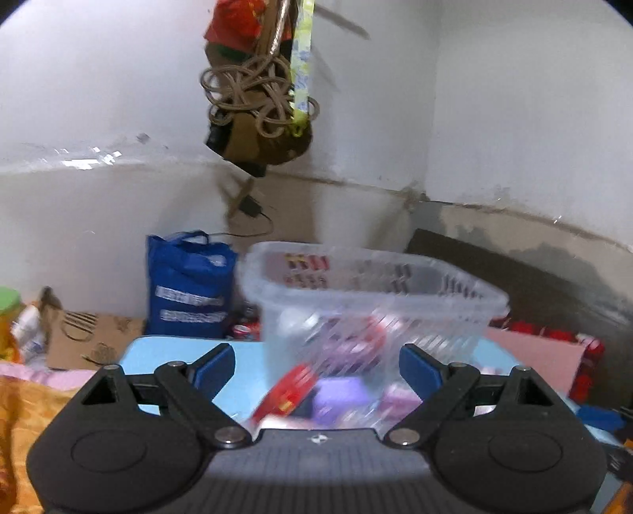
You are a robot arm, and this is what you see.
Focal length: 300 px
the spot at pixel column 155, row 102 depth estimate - 0.64 metres
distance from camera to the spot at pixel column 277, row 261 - 0.39 metres
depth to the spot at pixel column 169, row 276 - 0.72 metres
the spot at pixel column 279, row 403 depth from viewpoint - 0.21 metres
